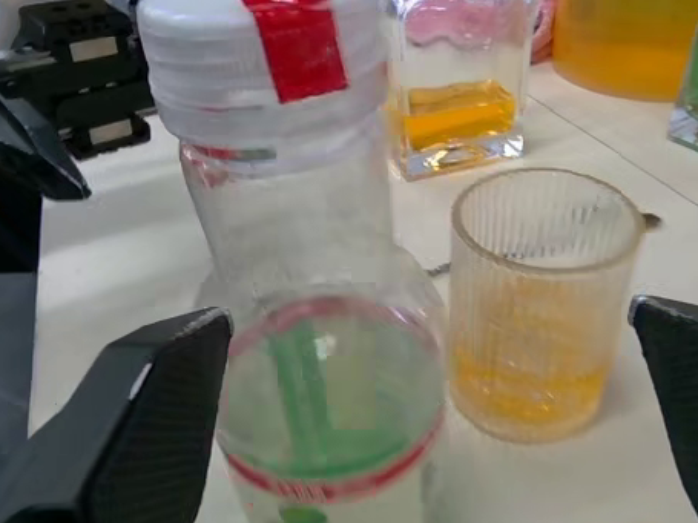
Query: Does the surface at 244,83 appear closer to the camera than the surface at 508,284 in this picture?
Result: yep
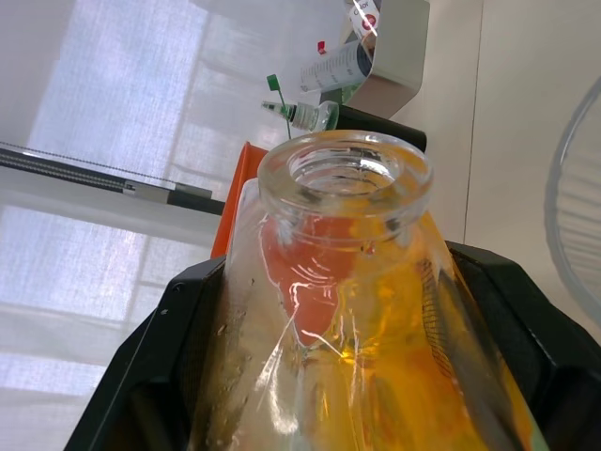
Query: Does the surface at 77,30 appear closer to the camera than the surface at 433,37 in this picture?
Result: nope
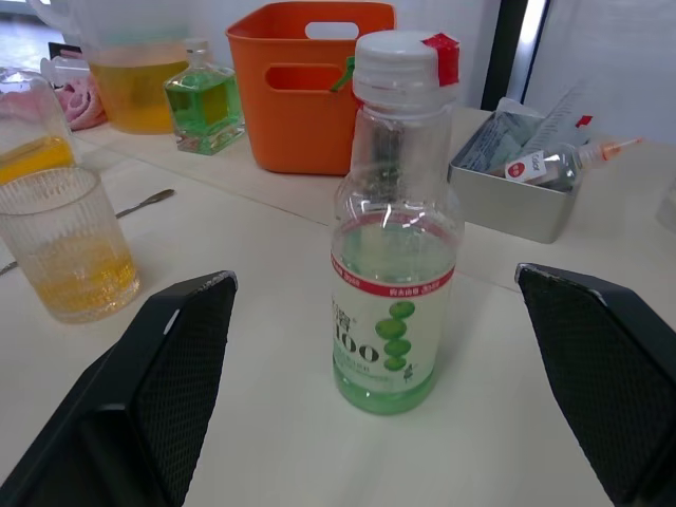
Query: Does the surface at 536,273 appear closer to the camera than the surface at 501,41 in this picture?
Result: yep
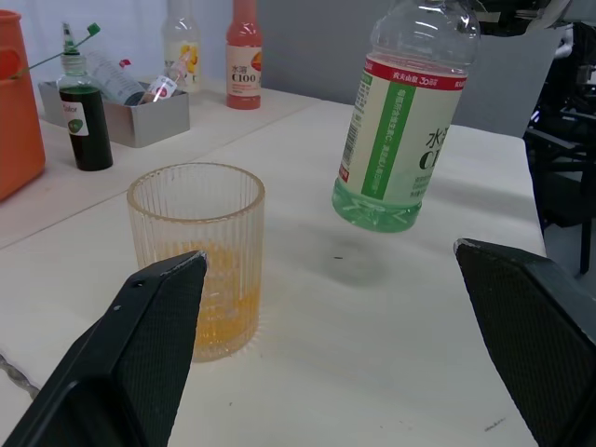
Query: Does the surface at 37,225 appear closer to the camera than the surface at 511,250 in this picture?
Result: nope
